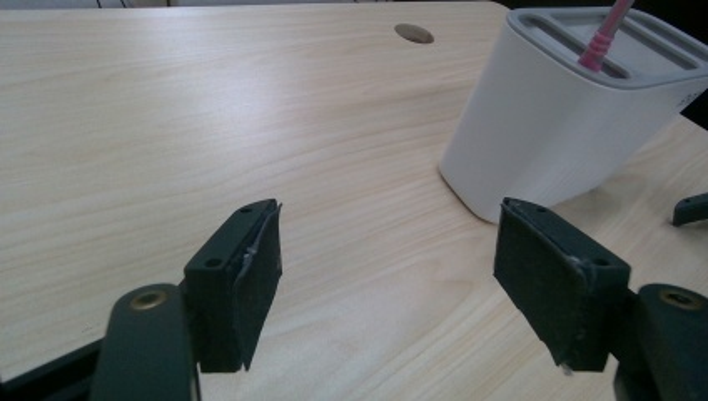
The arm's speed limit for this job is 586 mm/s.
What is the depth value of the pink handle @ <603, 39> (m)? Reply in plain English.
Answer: Seen from the camera, the pink handle @ <603, 39> lies at a depth of 0.15 meters.
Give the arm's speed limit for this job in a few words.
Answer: 586 mm/s
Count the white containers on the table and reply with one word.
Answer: One
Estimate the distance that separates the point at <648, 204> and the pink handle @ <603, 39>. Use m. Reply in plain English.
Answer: The actual distance between the point at <648, 204> and the pink handle @ <603, 39> is close to 0.22 meters.
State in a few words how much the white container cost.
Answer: Can't tell from the photo.
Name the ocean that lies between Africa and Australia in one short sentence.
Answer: It is the Indian Ocean.
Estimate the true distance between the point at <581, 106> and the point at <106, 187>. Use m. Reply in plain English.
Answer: The point at <581, 106> and the point at <106, 187> sit about 0.25 meters from each other.
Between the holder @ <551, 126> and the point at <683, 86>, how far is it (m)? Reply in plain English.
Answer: The direct distance between the point at <683, 86> and the holder @ <551, 126> works out to 0.08 meters.
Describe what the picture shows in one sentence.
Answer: Two black gripper fingers reach over a light wooden table, where a white container with a gray slotted top holds a pink ridged item.
